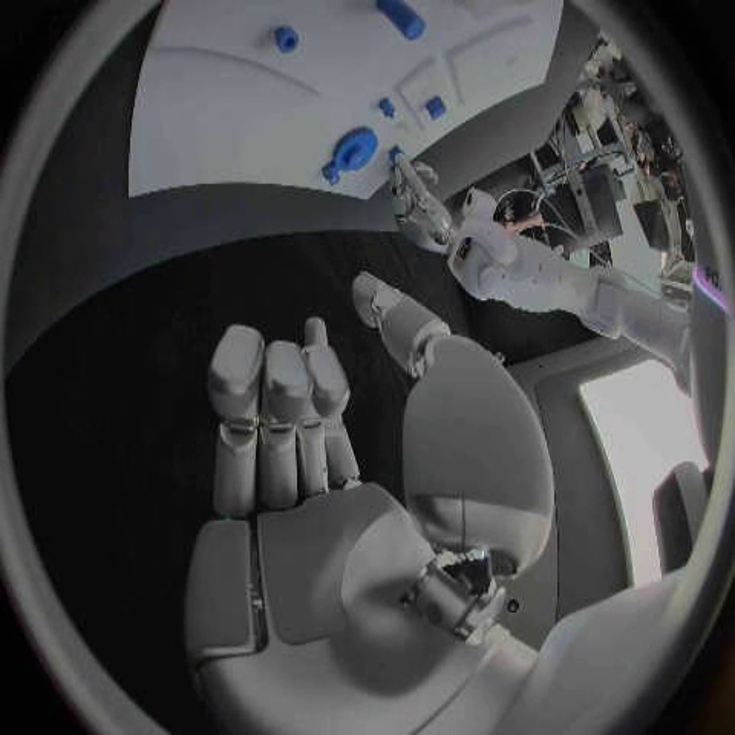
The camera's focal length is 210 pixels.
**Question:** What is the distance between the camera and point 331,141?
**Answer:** Roughly 18.9 centimeters.

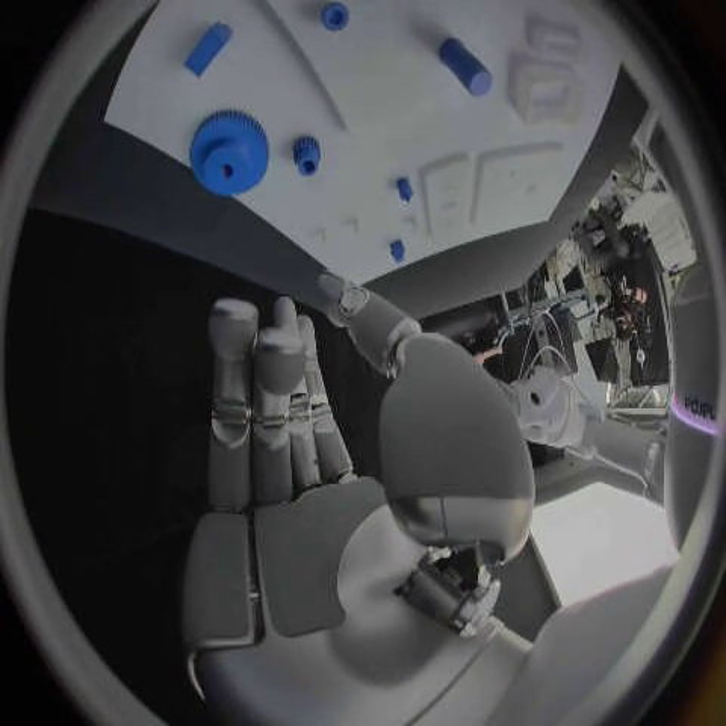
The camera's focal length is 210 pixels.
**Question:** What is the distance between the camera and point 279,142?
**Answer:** Roughly 11.7 centimeters.

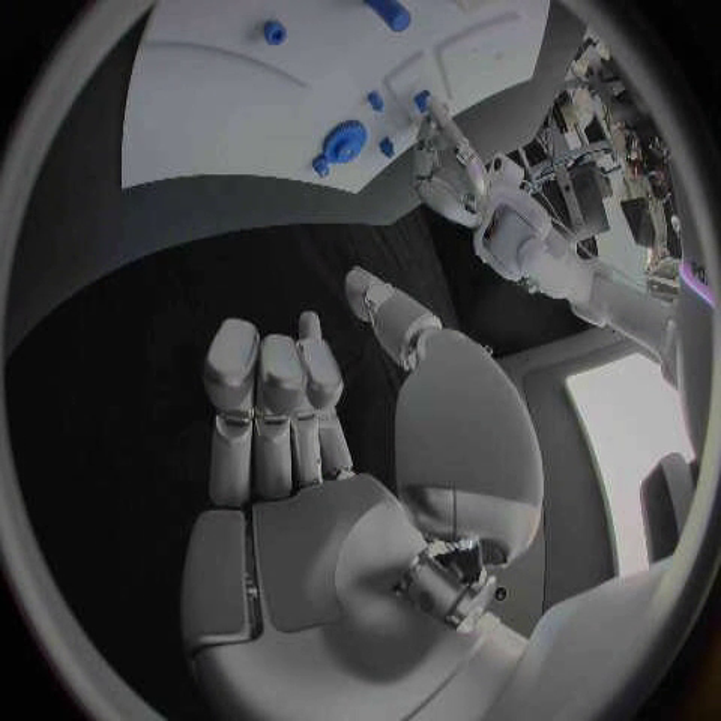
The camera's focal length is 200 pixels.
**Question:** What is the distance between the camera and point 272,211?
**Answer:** Roughly 29.2 centimeters.

